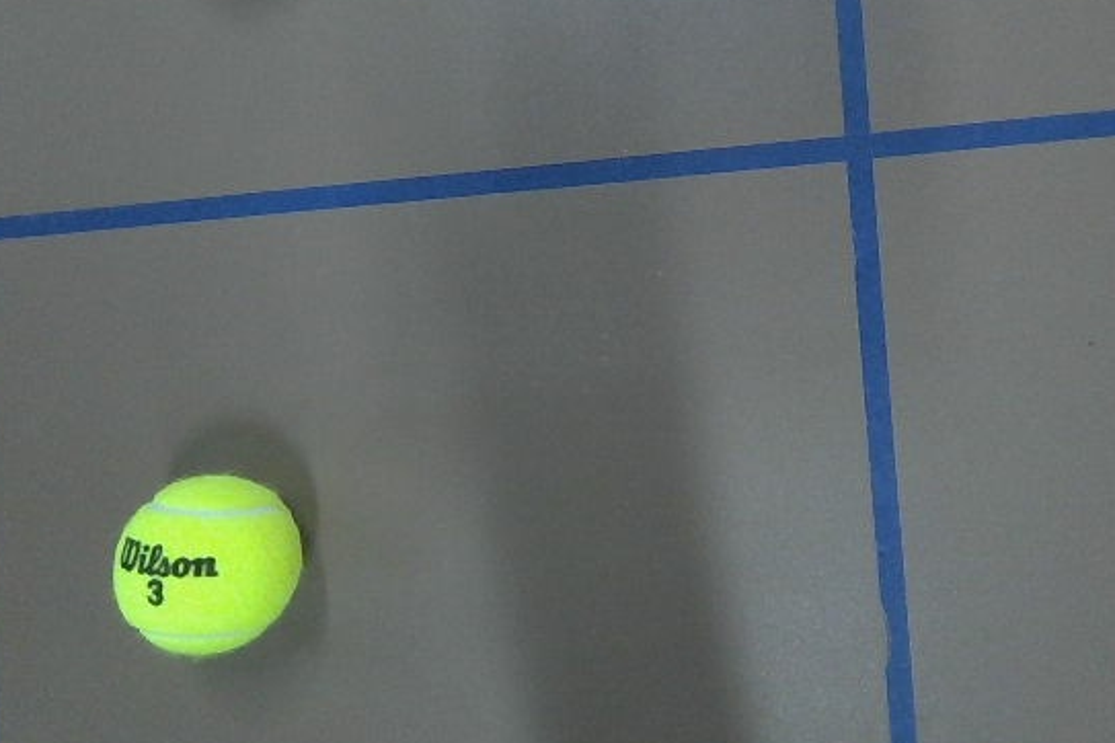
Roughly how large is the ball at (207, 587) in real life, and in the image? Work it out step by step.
True size ≈ 6.6 cm
Edge pixels: (207, 477), (207, 655)
Apparent size = 655 - 477 = 178 px
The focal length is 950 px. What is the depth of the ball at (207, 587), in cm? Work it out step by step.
Distance = focal length * true size / apparent size = 950 * 6.6 / 178 = 35.2 cm
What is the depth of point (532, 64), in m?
0.396
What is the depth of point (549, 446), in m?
0.395
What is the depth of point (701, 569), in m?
0.387
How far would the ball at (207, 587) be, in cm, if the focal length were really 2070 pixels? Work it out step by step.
Distance = focal length * true size / apparent size = 2070 * 6.6 / 178 = 76.8 cm
